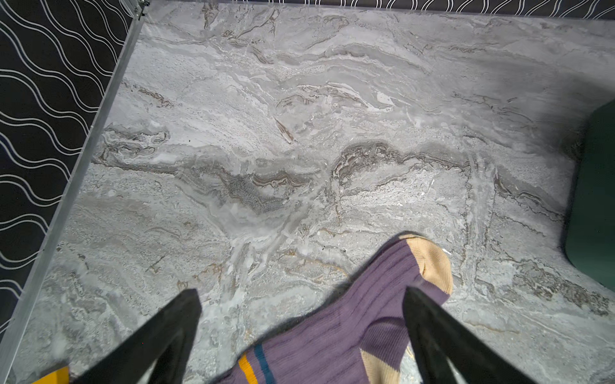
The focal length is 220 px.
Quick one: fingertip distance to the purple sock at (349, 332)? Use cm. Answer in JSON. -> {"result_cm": 21.1}
